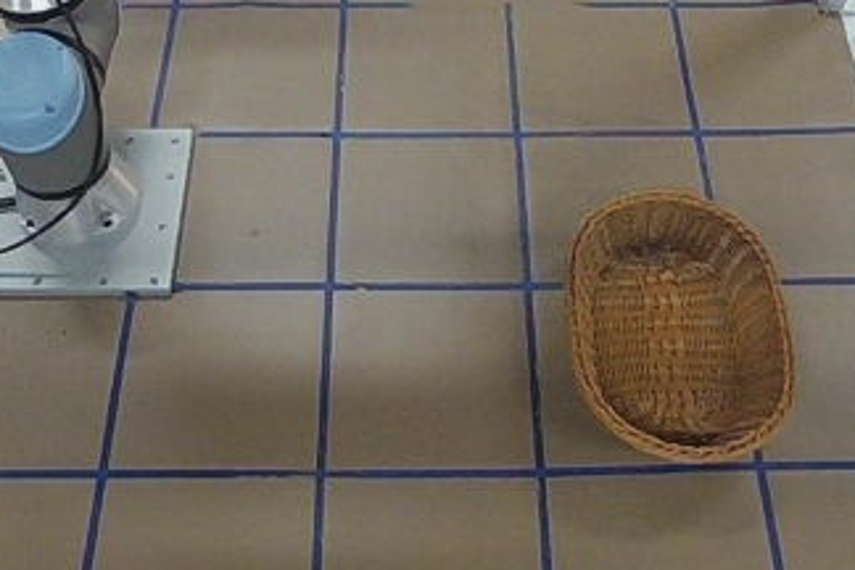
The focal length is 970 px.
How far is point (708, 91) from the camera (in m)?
1.341
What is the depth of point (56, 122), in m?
1.031
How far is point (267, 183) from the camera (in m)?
1.263
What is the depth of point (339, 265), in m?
1.199
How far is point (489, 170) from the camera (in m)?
1.273
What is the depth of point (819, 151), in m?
1.276
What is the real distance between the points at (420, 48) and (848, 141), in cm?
59.4
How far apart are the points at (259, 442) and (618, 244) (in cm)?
48.8
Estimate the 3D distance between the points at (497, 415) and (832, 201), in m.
0.526
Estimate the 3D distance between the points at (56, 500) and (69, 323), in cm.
22.2
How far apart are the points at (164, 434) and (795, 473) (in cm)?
69.5
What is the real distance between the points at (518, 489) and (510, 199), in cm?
39.7
